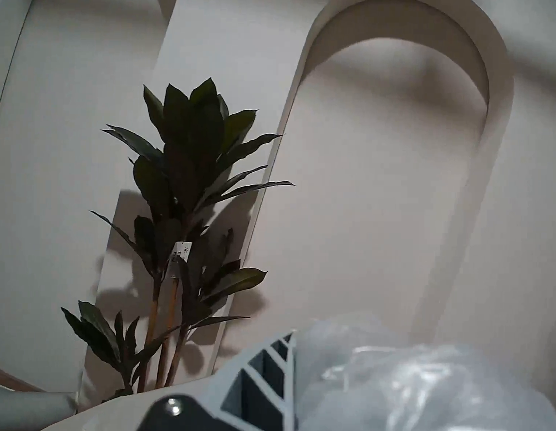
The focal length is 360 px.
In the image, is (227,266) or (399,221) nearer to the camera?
(227,266)

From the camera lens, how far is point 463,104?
4.558ft

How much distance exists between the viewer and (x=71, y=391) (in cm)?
156.6

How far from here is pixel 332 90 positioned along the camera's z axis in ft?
4.67

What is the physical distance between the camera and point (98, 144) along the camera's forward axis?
1471 mm

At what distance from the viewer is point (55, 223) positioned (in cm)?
151.3

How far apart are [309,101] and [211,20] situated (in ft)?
1.54

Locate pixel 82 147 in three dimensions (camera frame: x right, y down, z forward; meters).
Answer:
(-0.823, -0.291, 1.477)

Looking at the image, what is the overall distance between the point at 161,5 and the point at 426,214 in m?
1.39

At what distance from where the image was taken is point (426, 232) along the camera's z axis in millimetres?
1435

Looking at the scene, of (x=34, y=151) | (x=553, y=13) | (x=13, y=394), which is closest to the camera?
(x=553, y=13)

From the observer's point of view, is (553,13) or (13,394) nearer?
(553,13)

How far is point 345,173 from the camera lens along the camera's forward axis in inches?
56.85

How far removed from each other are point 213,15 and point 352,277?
3.732 ft

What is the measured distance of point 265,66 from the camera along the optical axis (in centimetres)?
124.6

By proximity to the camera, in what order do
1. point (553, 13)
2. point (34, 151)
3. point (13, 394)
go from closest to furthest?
point (553, 13), point (13, 394), point (34, 151)

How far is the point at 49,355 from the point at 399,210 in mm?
1731

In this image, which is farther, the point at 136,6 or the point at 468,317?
the point at 136,6

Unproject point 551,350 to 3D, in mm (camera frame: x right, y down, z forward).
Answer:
(1295, 635, 1440)

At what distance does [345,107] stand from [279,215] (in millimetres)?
513

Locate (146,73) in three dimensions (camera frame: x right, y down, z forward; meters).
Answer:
(-0.537, -0.579, 1.437)

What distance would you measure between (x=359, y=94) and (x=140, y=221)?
0.97 meters

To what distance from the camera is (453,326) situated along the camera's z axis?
4.193ft
